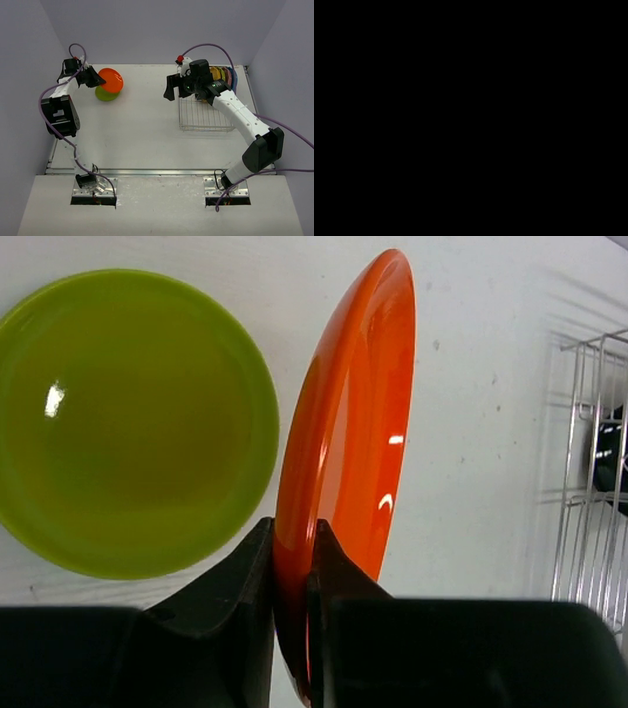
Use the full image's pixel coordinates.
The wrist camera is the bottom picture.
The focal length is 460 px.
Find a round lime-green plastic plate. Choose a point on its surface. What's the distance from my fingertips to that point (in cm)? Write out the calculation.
Where the fingertips would meet: pixel (291, 528), depth ≈ 14.9 cm
Round lime-green plastic plate: pixel (120, 418), depth ≈ 22.3 cm
Forward = object depth − fingertip depth = 22.3 − 14.9 = 7.4 cm
Right of the fingertips ≈ -8.6 cm
Down from the fingertips ≈ -4.5 cm
Total distance = √(forward² + right² + down²) = √(7.4² + (-8.6)² + (-4.5)²) = 12.2 cm
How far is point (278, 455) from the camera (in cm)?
28.6
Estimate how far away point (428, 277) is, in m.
0.351
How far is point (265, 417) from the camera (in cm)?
26.6
